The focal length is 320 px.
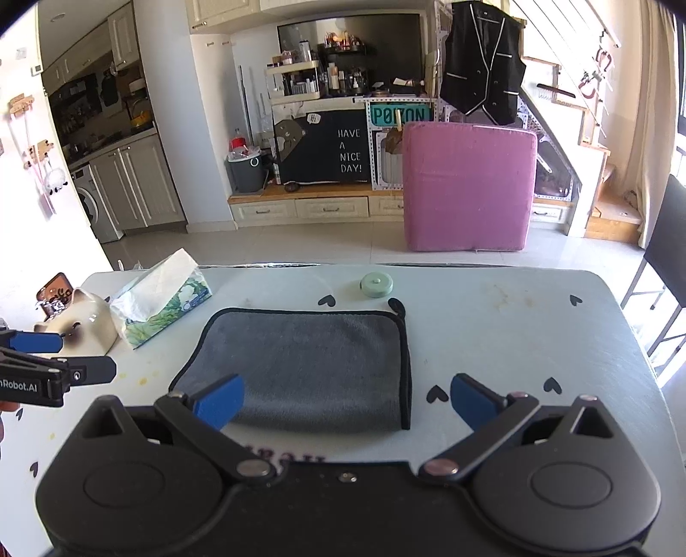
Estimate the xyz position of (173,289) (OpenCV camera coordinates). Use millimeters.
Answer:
(-283, -12, 457)

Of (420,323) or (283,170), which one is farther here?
(283,170)

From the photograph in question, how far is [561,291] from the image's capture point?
0.465 m

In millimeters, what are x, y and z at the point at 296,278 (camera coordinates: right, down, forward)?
(-92, -33, 550)

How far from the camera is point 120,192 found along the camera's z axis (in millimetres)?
2084

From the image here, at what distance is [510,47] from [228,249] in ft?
7.014

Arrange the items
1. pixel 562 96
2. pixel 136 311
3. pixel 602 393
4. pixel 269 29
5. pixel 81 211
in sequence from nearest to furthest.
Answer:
pixel 602 393 < pixel 136 311 < pixel 81 211 < pixel 562 96 < pixel 269 29

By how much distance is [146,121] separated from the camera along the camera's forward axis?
1696 mm

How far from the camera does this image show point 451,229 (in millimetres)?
1712

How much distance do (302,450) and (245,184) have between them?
209.5 cm

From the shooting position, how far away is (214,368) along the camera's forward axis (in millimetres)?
401

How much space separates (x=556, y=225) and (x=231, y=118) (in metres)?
2.457

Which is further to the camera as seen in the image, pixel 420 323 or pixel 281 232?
pixel 281 232

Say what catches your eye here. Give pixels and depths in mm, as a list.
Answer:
- towel (308, 363): 404 mm

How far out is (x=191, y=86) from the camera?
59.24 inches

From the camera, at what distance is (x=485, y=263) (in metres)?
1.704

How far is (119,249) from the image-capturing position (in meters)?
2.295

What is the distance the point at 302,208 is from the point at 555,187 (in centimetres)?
171.9
